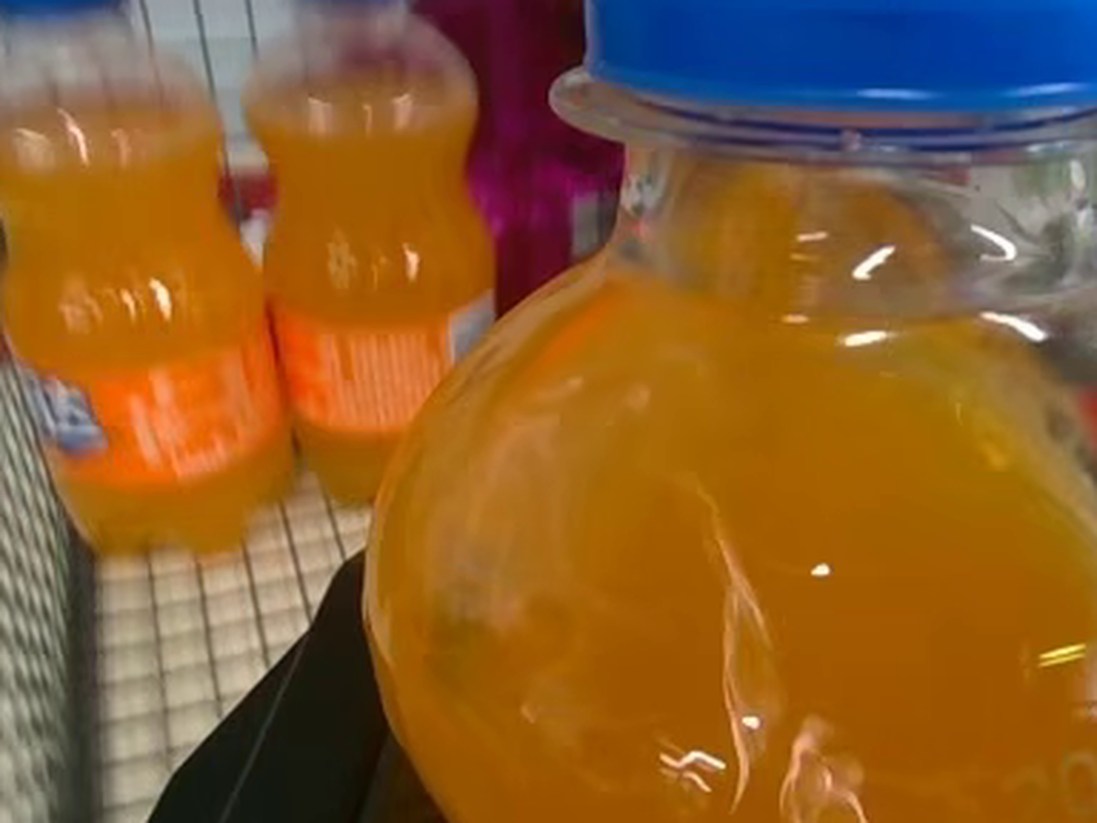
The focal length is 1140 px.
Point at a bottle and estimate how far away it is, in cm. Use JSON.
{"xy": [84, 132], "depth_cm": 25.8}
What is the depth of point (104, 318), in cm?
27.3
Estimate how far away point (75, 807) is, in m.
0.256
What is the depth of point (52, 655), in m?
0.292
